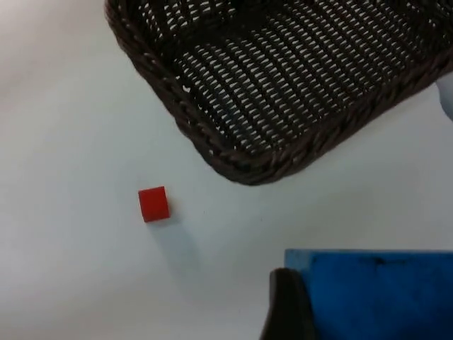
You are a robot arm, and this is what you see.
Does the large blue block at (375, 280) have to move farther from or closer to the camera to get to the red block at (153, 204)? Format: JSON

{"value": "farther"}

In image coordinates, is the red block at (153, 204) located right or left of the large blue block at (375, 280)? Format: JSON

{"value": "left"}

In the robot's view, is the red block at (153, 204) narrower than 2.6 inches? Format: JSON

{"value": true}

